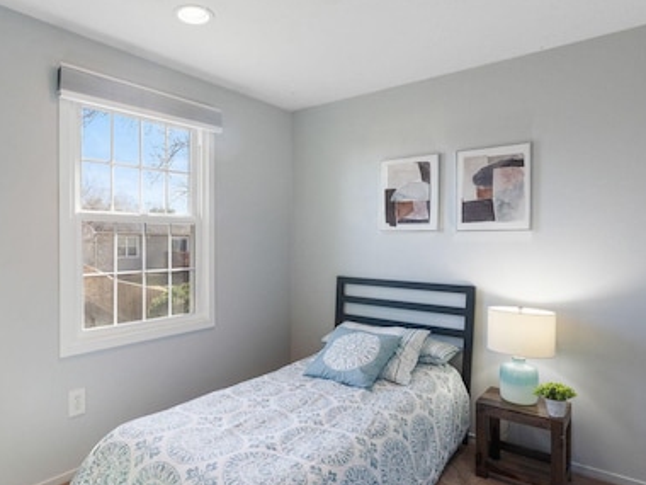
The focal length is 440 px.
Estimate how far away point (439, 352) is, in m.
2.65
